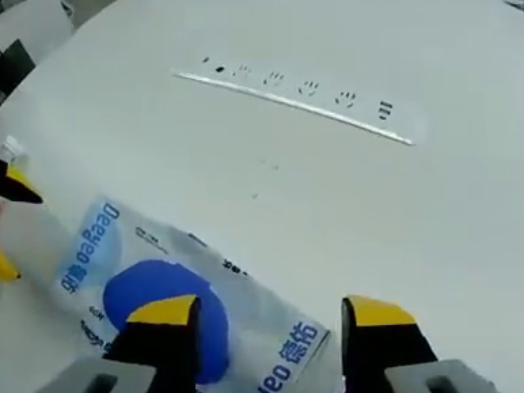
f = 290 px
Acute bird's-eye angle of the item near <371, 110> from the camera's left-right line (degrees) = 28
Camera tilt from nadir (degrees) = 29
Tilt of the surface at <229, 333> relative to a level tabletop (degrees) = 1
